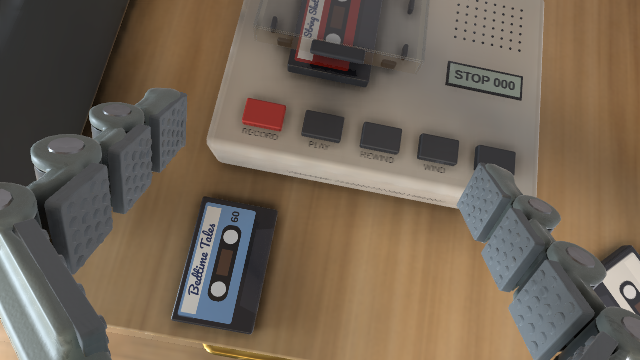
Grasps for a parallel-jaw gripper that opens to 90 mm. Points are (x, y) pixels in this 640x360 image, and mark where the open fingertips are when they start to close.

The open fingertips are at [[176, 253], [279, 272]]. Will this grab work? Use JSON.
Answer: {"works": true}

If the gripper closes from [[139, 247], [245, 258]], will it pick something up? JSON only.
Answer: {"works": false, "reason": "finger_hits_object"}

